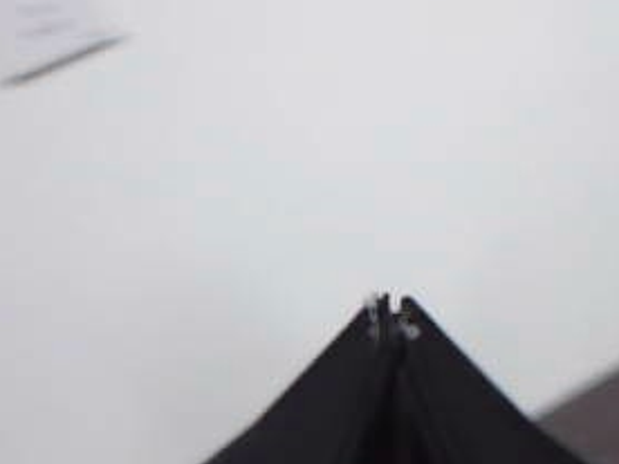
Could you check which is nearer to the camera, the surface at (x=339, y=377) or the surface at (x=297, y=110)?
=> the surface at (x=339, y=377)
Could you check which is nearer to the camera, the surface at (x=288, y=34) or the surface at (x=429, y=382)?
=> the surface at (x=429, y=382)
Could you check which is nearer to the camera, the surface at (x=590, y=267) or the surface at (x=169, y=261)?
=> the surface at (x=169, y=261)
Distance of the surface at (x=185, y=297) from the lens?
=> 81.2cm
